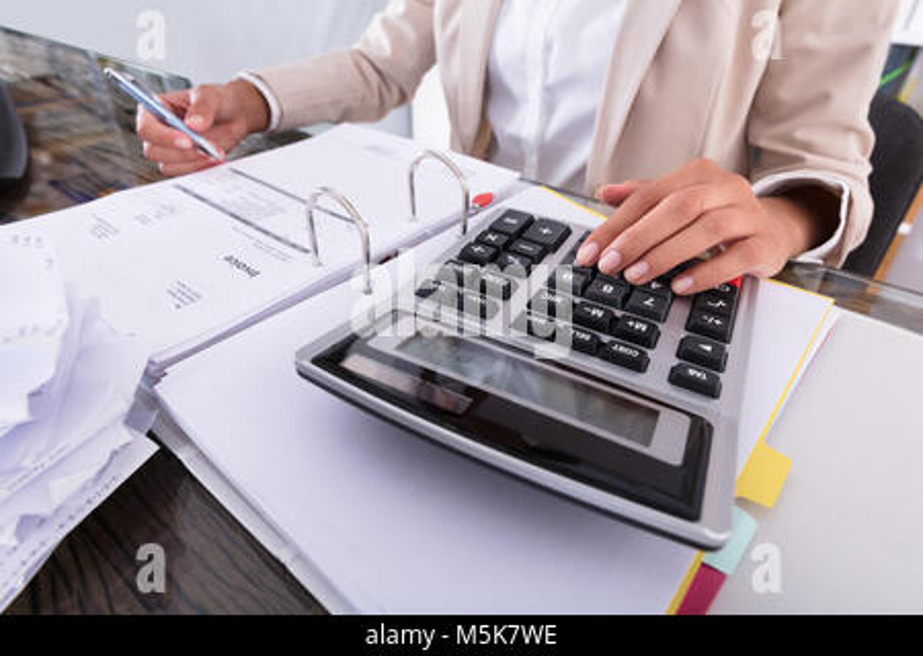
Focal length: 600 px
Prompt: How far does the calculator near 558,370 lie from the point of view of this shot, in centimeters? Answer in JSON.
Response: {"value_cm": 23.1}

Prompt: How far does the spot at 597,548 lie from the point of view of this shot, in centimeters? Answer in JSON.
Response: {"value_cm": 19.4}

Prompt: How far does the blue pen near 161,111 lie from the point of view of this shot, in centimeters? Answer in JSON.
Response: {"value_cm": 42.5}

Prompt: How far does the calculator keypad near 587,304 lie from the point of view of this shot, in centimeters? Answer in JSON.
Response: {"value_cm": 26.5}

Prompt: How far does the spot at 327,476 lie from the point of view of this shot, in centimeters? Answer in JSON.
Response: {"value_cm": 21.0}

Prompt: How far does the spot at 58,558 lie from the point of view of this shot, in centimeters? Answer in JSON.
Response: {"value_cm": 20.0}

